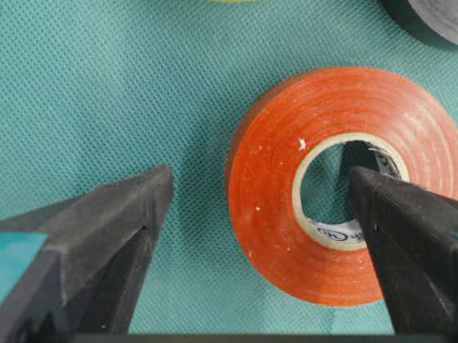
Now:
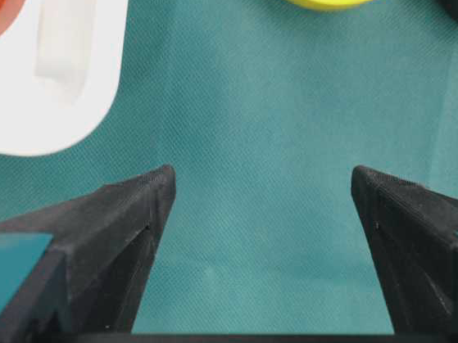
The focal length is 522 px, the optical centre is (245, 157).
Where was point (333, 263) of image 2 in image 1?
[226, 335]
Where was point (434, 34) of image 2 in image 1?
[370, 41]
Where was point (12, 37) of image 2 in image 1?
out of view
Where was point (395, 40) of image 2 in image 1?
[317, 47]
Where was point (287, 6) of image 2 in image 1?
out of view
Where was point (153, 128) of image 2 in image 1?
out of view
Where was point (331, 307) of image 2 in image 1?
out of view
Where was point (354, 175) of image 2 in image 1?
moved
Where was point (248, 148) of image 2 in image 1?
hidden
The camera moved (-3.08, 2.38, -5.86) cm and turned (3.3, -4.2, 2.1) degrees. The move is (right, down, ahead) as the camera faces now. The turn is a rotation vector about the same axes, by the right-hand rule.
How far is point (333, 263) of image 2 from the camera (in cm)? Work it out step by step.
Same point in image 1: (226, 335)
Lens distortion: small
With the camera's turn undone = (226, 335) rotated by (-3.3, 4.2, -2.1) degrees = (272, 369)
Shift in y = 369 - 263 = 106 px
Pixels from centre = 369 - 157 = 212 px
Depth = (focal length * move down - pixels from centre * move ahead) / shift = (522 * 2.38 - 212 * (-5.86)) / 106 = (1242.36 - (-1242.32)) / 106 = 2484.68 / 106 = 23.4 cm
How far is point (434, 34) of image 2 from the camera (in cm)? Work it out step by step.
Same point in image 1: (370, 41)
Lens distortion: small
With the camera's turn undone = (370, 41) rotated by (-3.3, 4.2, -2.1) degrees = (406, 65)
Shift in y = 65 - 34 = 31 px
Pixels from centre = 65 - 157 = -92 px
Depth = (focal length * move down - pixels from centre * move ahead) / shift = (522 * 2.38 - (-92) * (-5.86)) / 31 = (1242.36 - 539.12) / 31 = 703.24 / 31 = 22.7 cm
